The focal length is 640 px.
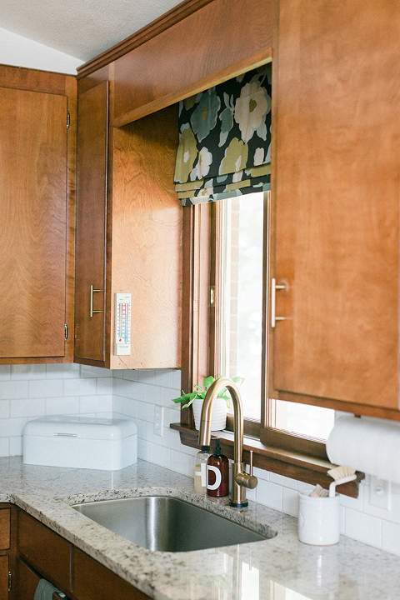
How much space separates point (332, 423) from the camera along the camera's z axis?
198cm

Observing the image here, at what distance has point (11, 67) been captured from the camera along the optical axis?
8.83 ft

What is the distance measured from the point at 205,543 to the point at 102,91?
5.84 ft

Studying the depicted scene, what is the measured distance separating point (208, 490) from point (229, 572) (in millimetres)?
629

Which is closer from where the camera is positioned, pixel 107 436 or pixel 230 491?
pixel 230 491

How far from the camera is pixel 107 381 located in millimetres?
3215

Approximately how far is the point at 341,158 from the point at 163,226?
1.28 meters

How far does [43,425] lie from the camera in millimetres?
2766

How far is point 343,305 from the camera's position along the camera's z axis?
55.0 inches

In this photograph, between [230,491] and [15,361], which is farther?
[15,361]

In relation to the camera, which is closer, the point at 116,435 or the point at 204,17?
the point at 204,17

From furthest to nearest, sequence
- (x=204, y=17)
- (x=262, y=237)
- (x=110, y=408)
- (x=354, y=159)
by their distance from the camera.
(x=110, y=408) → (x=262, y=237) → (x=204, y=17) → (x=354, y=159)

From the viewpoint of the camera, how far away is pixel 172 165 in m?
2.64

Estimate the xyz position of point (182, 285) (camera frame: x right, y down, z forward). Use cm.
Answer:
(-7, -6, 263)

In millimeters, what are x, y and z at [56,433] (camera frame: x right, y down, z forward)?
(-615, 572, 2725)

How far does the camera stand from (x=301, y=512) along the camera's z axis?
5.67ft

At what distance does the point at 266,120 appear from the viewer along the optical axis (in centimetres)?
213

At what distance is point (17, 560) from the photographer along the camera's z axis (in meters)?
2.35

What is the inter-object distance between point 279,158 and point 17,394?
1.94 m

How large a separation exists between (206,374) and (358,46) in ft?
4.99

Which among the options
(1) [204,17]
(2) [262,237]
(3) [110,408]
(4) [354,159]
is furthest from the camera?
(3) [110,408]

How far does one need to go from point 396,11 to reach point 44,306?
6.27ft

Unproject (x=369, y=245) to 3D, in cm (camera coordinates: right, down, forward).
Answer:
(36, -11, 134)
